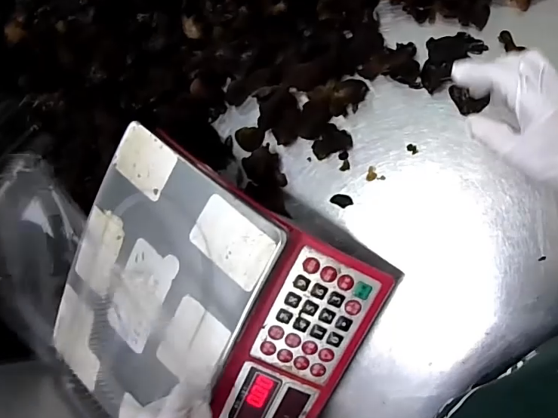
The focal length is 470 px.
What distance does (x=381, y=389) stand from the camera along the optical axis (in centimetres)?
43.8

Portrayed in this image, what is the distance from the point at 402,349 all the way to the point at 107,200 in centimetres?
33.5

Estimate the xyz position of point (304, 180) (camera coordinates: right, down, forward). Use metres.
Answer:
(0.026, -0.030, 0.489)

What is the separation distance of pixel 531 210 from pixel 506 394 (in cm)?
19.5

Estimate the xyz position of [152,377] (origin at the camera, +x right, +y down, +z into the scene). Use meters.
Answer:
(-0.135, 0.162, 0.431)

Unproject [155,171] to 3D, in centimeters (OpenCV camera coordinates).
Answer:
(-12.2, -3.4, 44.1)

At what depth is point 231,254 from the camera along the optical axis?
15.61 inches

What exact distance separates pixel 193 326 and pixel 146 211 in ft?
0.384

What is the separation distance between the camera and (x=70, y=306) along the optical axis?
19.03 inches

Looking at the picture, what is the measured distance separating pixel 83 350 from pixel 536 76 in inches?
20.51

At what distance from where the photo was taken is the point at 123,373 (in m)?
0.450

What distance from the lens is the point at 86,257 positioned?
18.72 inches

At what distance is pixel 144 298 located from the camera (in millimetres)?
432

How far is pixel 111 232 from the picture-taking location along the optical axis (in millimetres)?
462

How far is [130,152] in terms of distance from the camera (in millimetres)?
460

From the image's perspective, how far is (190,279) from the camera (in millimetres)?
412
